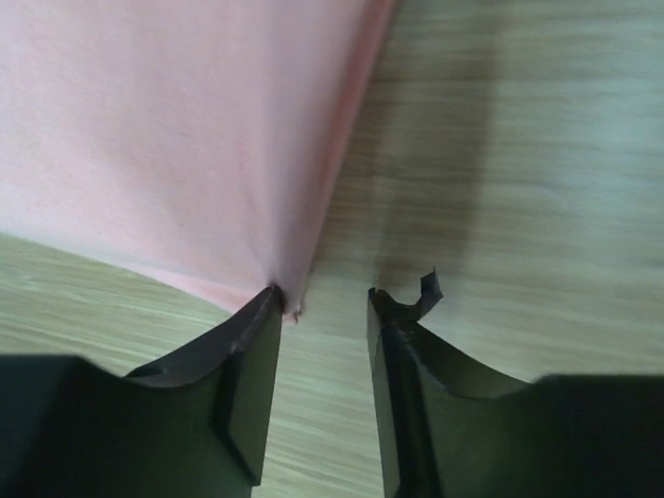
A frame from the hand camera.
Depth of the point at [435, 298] from the viewer? In centimetres, please. A rough figure will do.
14
Work out how far the point at [85, 201] is from the camera's viewpoint. In centimetres, please. A rough figure will do.
17
What's the distance from my viewpoint to the point at [123, 262]? In centimetres, please. A rough figure will do.
18
Which is nearer to the camera, would you say: the point at [425, 463] or the point at [612, 158]?
point at [425, 463]
